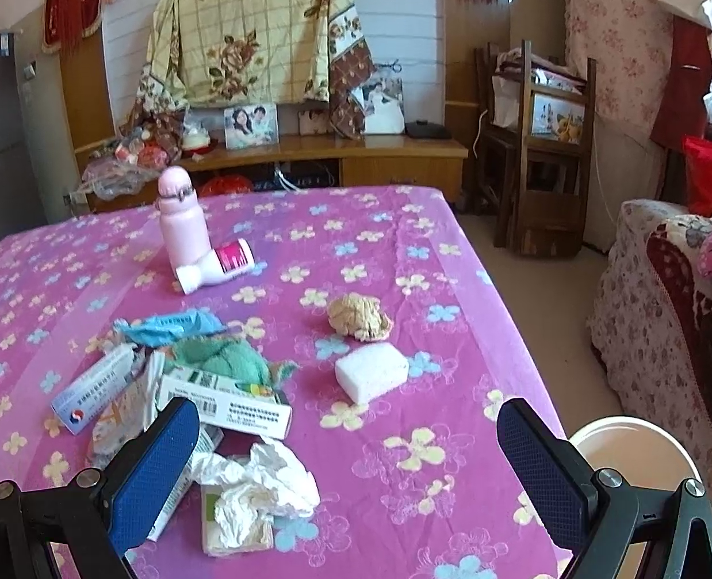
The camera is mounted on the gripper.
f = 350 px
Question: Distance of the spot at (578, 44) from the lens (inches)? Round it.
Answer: Close to 43 in.

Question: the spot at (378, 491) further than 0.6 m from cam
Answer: No

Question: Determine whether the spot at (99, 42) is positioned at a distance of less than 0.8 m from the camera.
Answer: No

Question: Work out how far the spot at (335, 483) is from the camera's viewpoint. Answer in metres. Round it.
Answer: I'd estimate 0.25 m.

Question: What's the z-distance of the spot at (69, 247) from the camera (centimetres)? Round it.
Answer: Its depth is about 64 cm.

